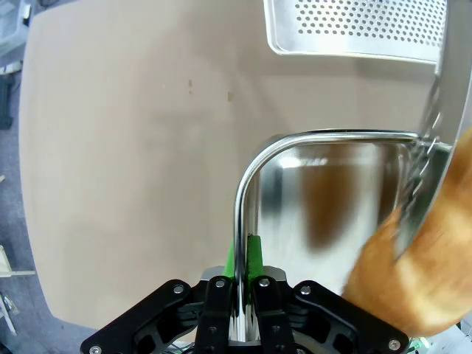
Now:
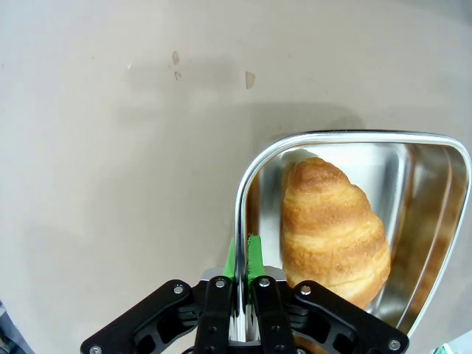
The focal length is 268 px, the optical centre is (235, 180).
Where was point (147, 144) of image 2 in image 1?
[171, 130]
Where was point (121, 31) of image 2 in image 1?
[159, 65]
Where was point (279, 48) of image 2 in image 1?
[246, 78]
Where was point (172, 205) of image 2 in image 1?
[183, 166]
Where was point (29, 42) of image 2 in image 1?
[97, 64]
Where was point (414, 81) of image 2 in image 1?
[331, 94]
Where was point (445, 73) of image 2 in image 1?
[357, 87]
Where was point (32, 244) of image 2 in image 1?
[78, 198]
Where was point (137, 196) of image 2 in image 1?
[162, 161]
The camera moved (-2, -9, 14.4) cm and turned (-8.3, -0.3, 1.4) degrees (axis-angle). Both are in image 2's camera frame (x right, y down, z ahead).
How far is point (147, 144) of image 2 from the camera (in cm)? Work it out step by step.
Match in image 1: (171, 130)
Lens distortion: small
With the camera's turn undone = (171, 130) rotated by (8.3, 0.3, -1.4) degrees = (168, 90)
Disparity in y = 90 - 144 = -54 px
Pixels from centre = 90 - 180 = -90 px
Depth = (focal length * move down - pixels from centre * move ahead) / disparity = (268 * (-9) - (-90) * 14.4) / (-54) = (-2412 - (-1296)) / (-54) = -1116 / (-54) = 20.7 cm
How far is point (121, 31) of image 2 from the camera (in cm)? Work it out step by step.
Match in image 1: (159, 65)
Lens distortion: too large to triangulate
Depth by eye ≈ 17.4 cm
